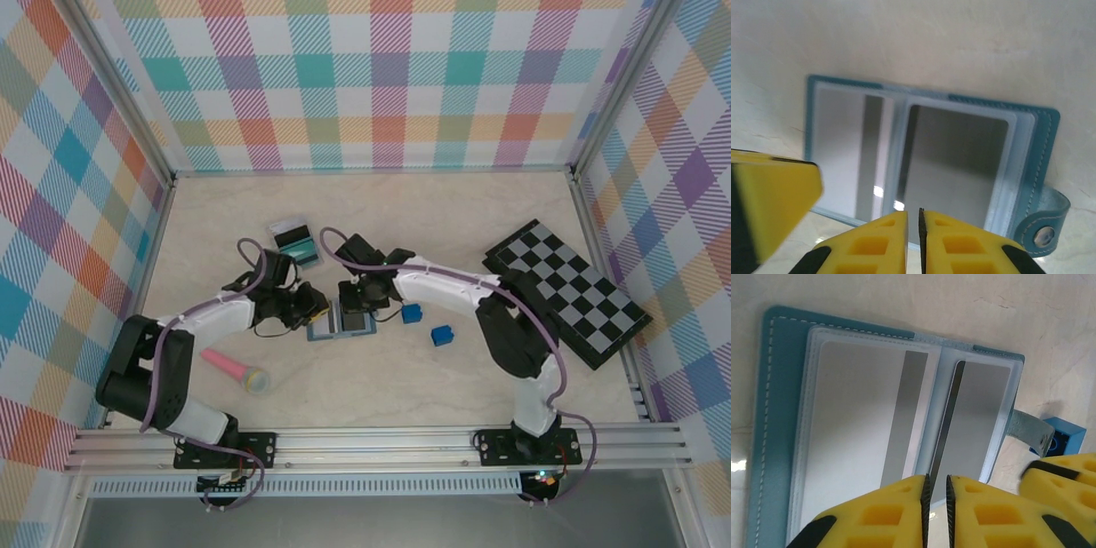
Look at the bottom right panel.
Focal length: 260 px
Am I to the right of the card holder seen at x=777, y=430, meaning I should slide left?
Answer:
yes
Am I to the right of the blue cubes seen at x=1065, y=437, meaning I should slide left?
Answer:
no
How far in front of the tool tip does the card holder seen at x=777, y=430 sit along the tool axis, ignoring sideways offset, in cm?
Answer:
around 0.8 centimetres
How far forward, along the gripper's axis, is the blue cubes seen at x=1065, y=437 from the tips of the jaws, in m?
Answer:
around 0.115 metres
